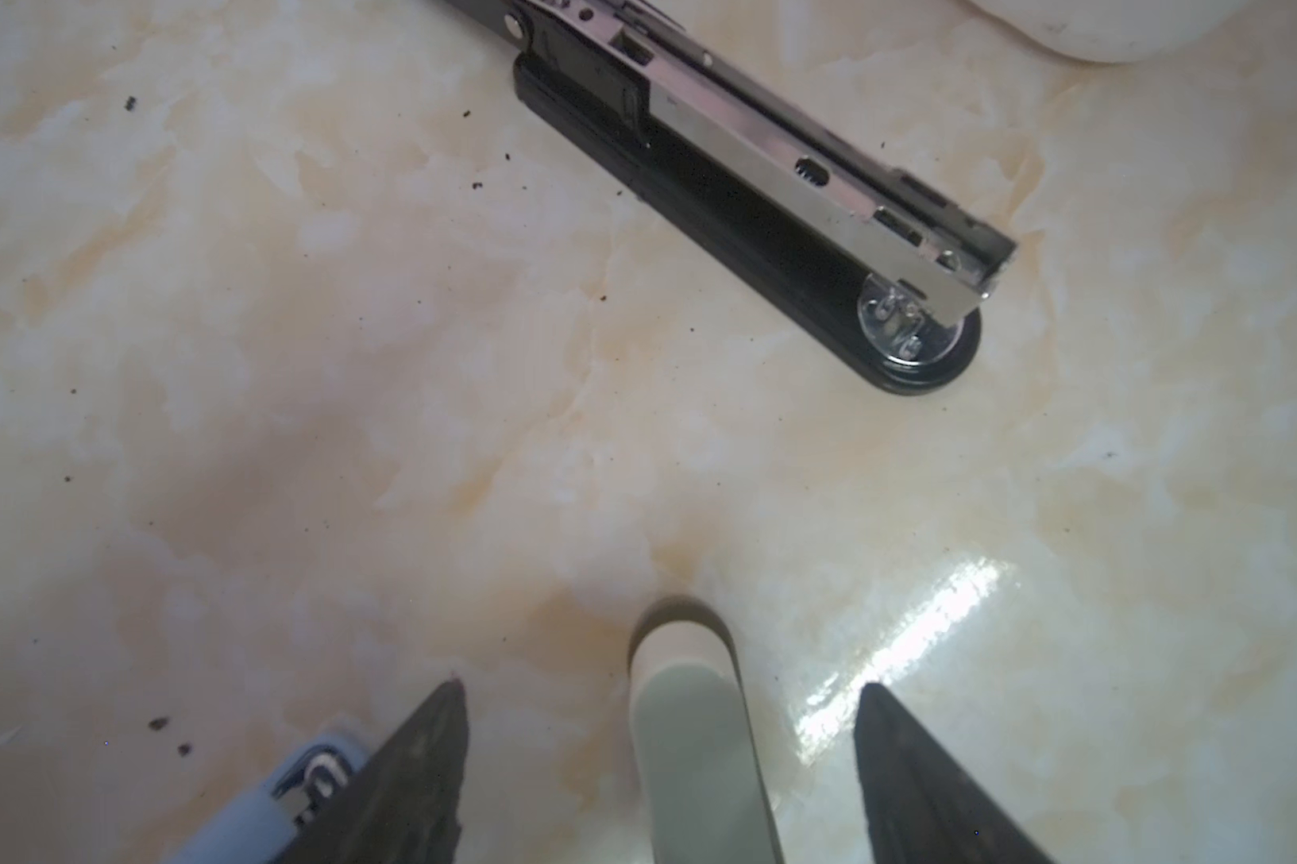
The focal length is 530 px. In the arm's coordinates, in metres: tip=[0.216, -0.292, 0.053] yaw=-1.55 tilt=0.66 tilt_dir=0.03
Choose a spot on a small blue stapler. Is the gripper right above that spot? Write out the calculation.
Small blue stapler: pixel (302, 792)
Where the gripper would land: (652, 658)
Error right in the image ≈ -0.079 m
Error up in the image ≈ -0.024 m
Image right, in the arm's axes = (cos(yaw), sin(yaw)) = (cos(-1.55), sin(-1.55)) = (0.021, -1.000)
Image up, in the arm's axes = (-sin(yaw), cos(yaw)) = (1.000, 0.021)
Move = error right × image right + error up × image up = -0.079 × (0.021, -1.000) + (-0.024) × (1.000, 0.021) = (-0.026, 0.078) m
Target = tip + move = (0.216, -0.292) + (-0.026, 0.078) = (0.190, -0.214) m
Length of the move = √((-0.026)² + 0.078²) = 0.082 m
Lined up (within 0.02 m)? 0.082 ≥ 0.02, so no
